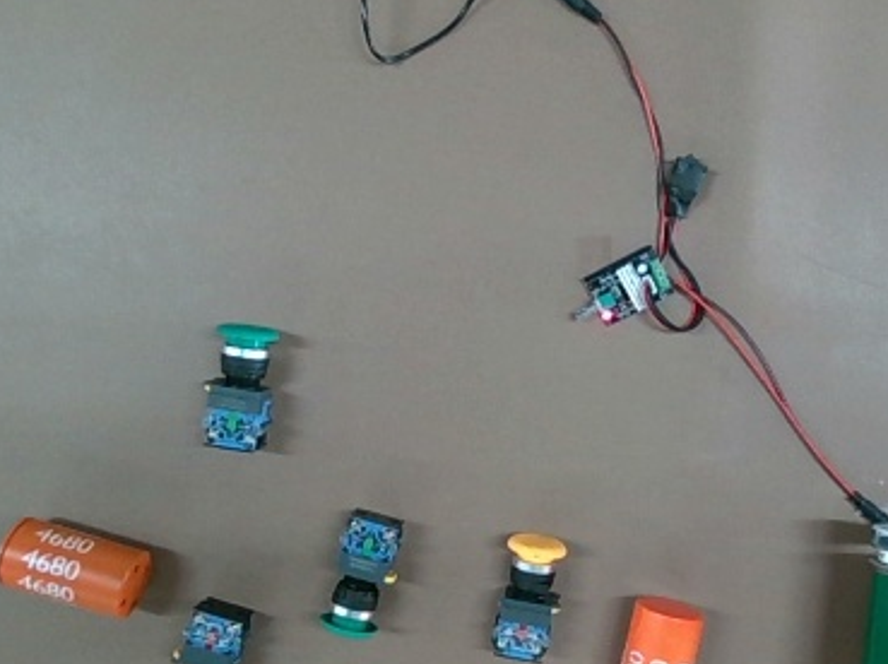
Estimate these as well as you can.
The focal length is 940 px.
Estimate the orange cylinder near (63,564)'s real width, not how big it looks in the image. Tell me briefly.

About 4.3 cm across.

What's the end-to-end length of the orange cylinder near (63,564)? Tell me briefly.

About 8.8 cm, I think.

